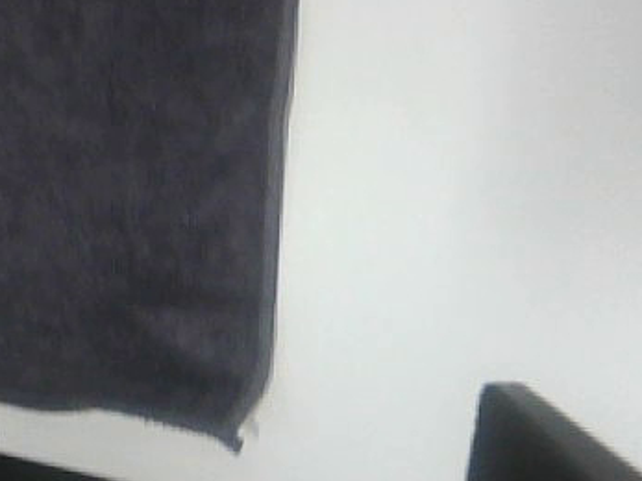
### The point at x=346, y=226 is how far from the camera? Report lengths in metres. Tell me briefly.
0.339 m, roughly.

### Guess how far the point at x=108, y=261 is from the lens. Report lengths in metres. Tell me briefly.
0.354 m from the camera.

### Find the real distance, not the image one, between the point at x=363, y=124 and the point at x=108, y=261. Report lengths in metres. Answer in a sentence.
They're about 0.112 m apart.

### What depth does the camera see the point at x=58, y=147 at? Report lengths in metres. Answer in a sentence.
The camera is 0.348 m from the point at x=58, y=147.

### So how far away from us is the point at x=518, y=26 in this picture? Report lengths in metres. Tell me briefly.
Depth: 0.318 m.

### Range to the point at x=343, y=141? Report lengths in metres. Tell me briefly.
Estimated at 0.333 m.

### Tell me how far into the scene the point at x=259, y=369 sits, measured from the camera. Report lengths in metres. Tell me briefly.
Roughly 0.353 m from the viewpoint.

